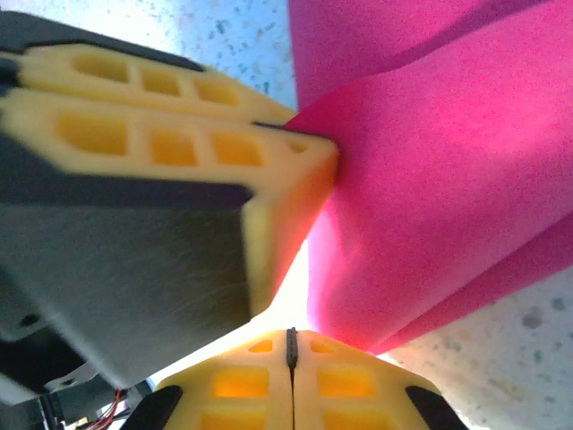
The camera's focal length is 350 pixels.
**Next, the distance between the sheet at (448,161) and the spot at (424,270).
Options: 4 centimetres | 2 centimetres**
2 centimetres

**Estimate the distance between the camera and the sheet at (448,161).
Options: 3 centimetres | 13 centimetres | 6 centimetres**
6 centimetres

**So how far away from us is the spot at (424,270) in this picture?
Options: 4 centimetres | 7 centimetres**
7 centimetres

**Can you measure the spot at (457,392) to the spot at (324,16)?
Options: 42 centimetres | 89 centimetres | 19 centimetres | 9 centimetres**
9 centimetres

**What is the distance between the camera and the spot at (395,208)?
Options: 7 centimetres | 13 centimetres**
7 centimetres

**Between the spot at (96,294) and the spot at (395,208), how far is it?
Options: 5 centimetres | 29 centimetres | 10 centimetres | 16 centimetres**
5 centimetres

**need distance the spot at (233,151) to the spot at (316,82)
Options: 3 centimetres | 5 centimetres | 2 centimetres**
3 centimetres

**does the spot at (457,392) sit closer to the lens than the spot at (96,294) does
Options: No | Yes**
No

